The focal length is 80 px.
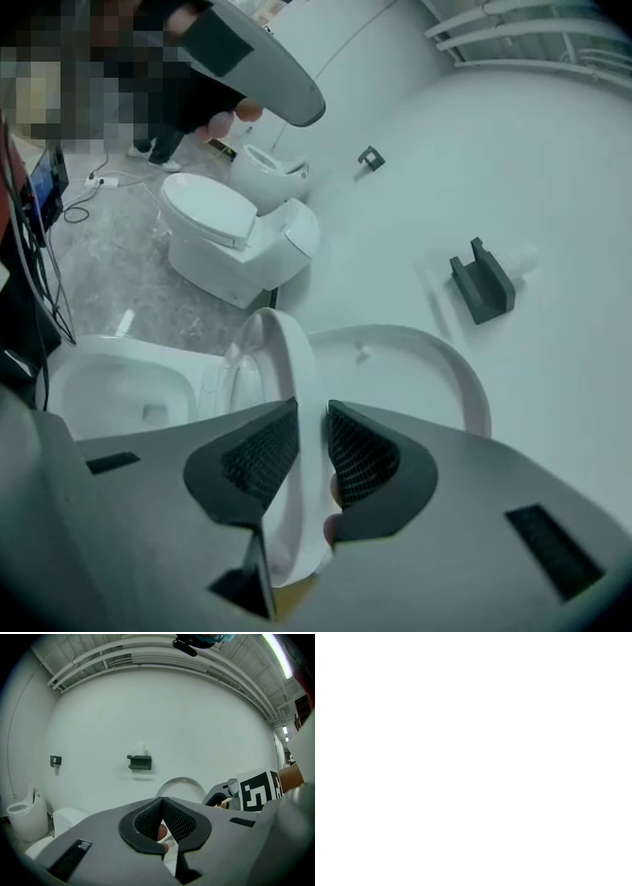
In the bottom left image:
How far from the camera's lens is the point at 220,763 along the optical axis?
2.022ft

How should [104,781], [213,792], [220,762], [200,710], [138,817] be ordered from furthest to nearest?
[200,710], [220,762], [104,781], [213,792], [138,817]

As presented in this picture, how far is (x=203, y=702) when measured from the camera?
703 millimetres

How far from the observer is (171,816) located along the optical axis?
0.08 meters

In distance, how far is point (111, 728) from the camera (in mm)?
609

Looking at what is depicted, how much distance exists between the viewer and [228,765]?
2.028ft

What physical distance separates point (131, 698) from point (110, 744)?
0.54m

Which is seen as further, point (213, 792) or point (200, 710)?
point (200, 710)

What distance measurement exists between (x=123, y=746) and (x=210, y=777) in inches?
31.68

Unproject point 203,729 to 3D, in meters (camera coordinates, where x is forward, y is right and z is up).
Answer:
(0.652, 0.459, 0.310)

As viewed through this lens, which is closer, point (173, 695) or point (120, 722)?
point (120, 722)

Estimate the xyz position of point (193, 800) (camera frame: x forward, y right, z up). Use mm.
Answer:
(393, 210, -238)

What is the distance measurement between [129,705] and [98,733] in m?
0.41

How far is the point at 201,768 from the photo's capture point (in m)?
0.60

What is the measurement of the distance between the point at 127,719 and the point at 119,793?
651 millimetres

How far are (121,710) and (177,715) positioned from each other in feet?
1.84

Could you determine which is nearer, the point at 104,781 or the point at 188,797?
the point at 188,797

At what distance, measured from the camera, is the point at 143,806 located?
78 mm

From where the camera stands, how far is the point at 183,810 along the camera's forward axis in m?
0.07

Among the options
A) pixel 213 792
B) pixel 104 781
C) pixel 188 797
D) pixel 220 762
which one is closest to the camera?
pixel 213 792

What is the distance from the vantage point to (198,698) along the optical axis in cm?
70.7

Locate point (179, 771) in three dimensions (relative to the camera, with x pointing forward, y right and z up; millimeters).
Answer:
(592, 174, -91)

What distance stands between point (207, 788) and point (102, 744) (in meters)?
1.01
